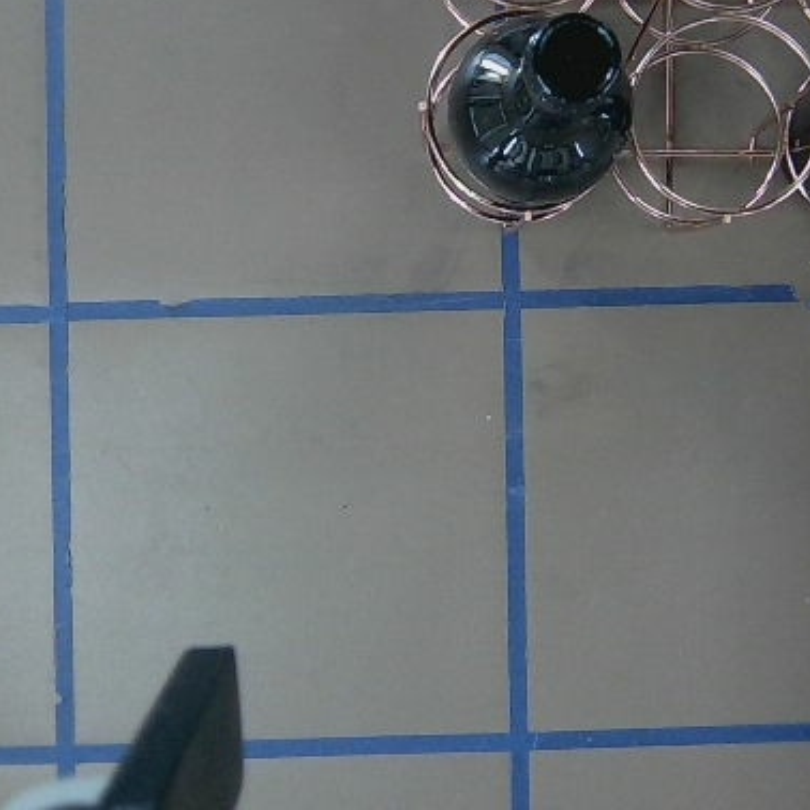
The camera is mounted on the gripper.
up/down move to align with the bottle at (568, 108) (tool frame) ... up: 101 mm
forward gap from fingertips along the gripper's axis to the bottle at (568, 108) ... 140 mm
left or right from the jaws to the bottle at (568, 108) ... right
